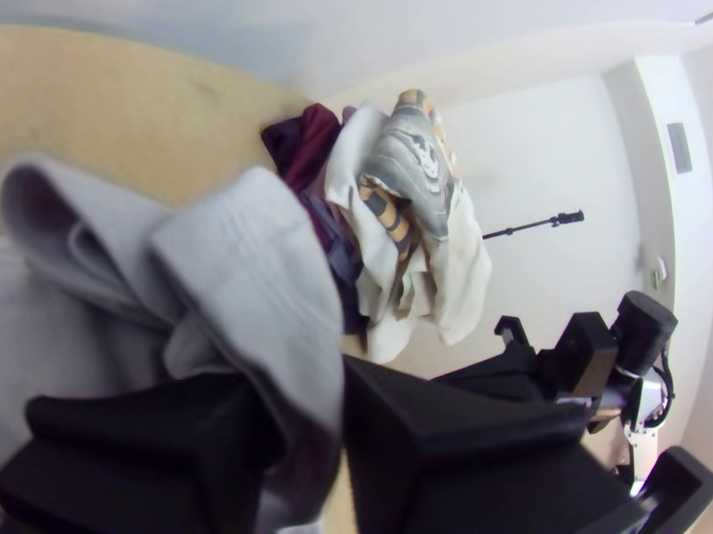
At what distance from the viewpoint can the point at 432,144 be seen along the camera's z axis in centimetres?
34.2

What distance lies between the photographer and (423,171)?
31.8 centimetres

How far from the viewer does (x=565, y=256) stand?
4.828 feet

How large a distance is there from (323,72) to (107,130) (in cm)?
53.2

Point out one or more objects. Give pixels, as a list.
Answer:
- cloth (271, 268)

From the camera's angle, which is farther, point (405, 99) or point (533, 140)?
point (533, 140)

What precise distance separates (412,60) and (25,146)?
79.1 cm

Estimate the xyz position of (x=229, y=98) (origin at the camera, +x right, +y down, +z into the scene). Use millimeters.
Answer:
(-126, -177, 305)

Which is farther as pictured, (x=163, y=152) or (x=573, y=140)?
(x=573, y=140)

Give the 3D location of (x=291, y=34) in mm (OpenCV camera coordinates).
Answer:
(-78, -330, 395)

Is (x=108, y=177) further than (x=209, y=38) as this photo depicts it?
No

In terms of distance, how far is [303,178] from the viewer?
347 mm

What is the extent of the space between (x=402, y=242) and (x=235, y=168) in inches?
7.12

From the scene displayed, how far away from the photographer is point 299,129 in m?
0.359

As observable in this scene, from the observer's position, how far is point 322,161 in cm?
35.1

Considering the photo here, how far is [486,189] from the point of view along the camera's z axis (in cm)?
156.8

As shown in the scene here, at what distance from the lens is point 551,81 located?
4.230 ft

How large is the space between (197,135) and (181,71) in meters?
0.071
